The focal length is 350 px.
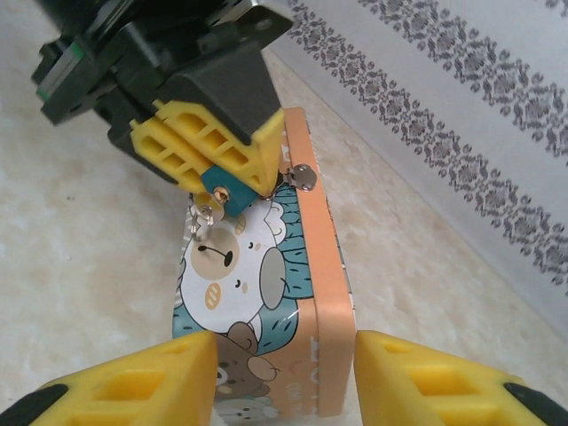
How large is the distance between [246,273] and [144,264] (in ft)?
0.512

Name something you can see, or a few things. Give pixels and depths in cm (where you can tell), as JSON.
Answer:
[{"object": "padlock", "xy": [220, 188], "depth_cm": 15.5}, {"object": "orange cartoon box", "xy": [311, 293], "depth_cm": 13.3}, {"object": "ring", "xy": [202, 222]}]

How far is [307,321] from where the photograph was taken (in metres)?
0.127

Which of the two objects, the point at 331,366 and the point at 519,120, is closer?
the point at 331,366

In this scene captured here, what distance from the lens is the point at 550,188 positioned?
1.693 ft

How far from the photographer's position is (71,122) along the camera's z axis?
1.102ft

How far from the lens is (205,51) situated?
0.460 ft

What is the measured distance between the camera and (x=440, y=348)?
365 millimetres

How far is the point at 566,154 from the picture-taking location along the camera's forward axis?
0.497m

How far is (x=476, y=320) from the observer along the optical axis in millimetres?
429

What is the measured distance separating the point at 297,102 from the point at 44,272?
50.7 cm

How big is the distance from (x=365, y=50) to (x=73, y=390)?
72.5 centimetres

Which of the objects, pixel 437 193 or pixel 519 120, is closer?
pixel 519 120

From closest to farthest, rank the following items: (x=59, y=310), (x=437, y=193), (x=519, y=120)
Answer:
1. (x=59, y=310)
2. (x=519, y=120)
3. (x=437, y=193)

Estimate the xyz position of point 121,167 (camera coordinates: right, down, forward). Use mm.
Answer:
(-154, -47, 328)

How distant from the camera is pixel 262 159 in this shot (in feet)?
0.491

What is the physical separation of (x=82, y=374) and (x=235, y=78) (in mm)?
115

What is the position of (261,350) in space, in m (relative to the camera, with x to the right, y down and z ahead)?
(-0.009, 0.050, 0.131)
